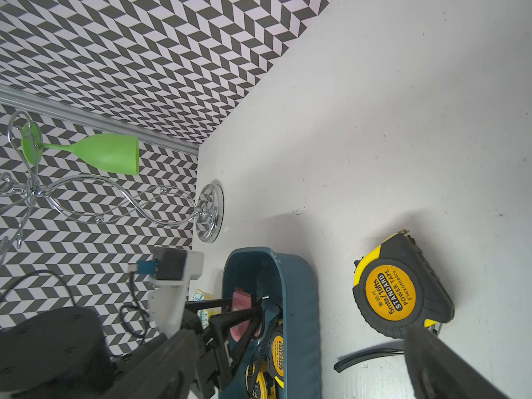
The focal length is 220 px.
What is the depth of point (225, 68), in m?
0.457
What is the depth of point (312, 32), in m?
0.362
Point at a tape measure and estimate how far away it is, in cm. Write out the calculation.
Pixel: (401, 297)
Endpoints: (362, 314), (433, 270)
Apparent size = √((433 − 362)² + (314 − 270)²) = 84 px
Actual size ≈ 6.6 cm
Depth = focal length × actual size / apparent size = 220 × 6.6 / 84 = 17.3 cm
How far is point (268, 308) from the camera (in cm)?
33.7
